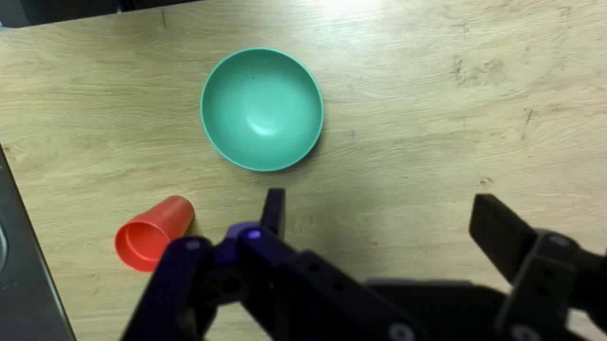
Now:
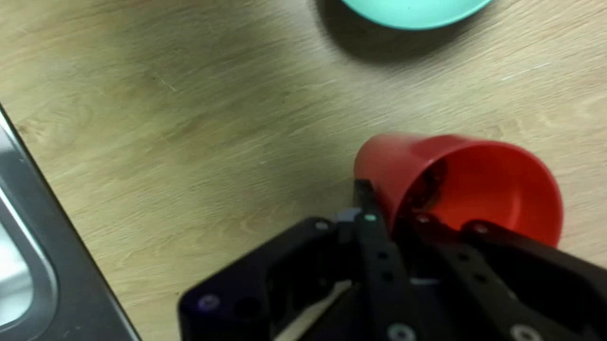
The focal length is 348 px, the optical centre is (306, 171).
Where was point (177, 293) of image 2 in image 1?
[93, 275]
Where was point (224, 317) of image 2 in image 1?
on the gripper
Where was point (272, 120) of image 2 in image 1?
[177, 182]
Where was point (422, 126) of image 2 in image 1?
hidden
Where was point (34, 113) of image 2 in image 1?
[17, 141]
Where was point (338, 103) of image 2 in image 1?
[219, 182]
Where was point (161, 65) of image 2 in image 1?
[111, 134]
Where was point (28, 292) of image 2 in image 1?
out of view
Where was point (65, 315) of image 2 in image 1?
[7, 274]
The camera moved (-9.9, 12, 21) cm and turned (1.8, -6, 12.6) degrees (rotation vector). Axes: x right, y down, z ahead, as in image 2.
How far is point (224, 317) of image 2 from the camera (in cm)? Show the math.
Match in image 1: it moves with the camera, so can't triangulate
Depth by eye ≈ 8.2 cm
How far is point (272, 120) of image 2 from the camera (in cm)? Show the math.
Match in image 1: (177, 182)
Lens distortion: small
Corrected for the turn = (177, 182) rotated by (-1.8, 6, -12.6) degrees = (223, 216)
Disparity in y = 216 − 120 = 96 px
Pixels from centre = 216 − 171 = 45 px
Depth = (focal length × move down − pixels from centre × move ahead) / disparity = (348 × 12 − 45 × 21) / 96 = (4176 − 945) / 96 = 3231 / 96 = 33.7 cm
